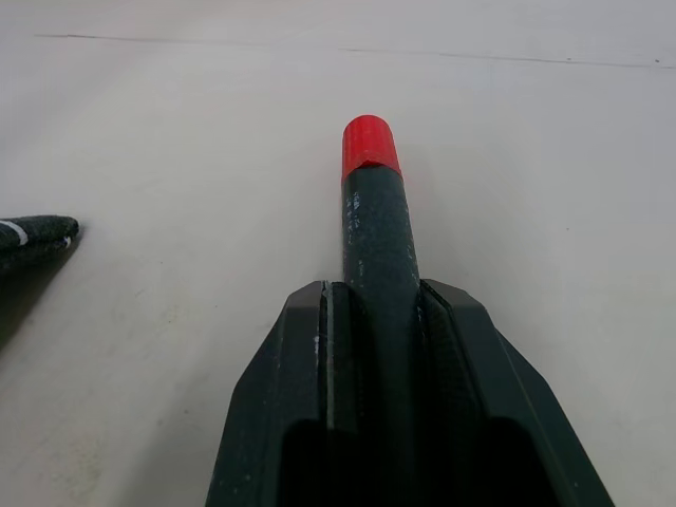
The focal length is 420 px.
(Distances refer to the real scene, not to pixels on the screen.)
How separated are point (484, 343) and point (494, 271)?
5.3cm

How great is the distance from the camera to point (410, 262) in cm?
9.1

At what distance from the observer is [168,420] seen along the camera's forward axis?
0.09 meters

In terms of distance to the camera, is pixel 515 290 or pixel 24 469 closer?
pixel 24 469

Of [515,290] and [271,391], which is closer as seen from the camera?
[271,391]

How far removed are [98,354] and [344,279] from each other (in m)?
0.06

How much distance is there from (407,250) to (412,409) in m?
0.04

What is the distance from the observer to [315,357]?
0.207 ft

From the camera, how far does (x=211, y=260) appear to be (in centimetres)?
11.7

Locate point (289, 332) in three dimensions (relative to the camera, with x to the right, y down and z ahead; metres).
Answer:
(-0.007, 0.013, 0.068)

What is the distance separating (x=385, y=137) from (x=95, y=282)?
3.56 inches

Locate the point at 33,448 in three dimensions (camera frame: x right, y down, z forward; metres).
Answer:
(-0.062, 0.041, 0.086)

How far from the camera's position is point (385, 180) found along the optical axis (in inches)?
4.28

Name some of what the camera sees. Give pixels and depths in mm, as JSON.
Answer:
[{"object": "red marker", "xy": [375, 227], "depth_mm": 97}]

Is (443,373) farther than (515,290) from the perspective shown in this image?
No

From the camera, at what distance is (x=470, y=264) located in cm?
11.4

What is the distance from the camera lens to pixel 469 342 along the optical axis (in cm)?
6.4

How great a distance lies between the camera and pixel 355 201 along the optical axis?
106 millimetres
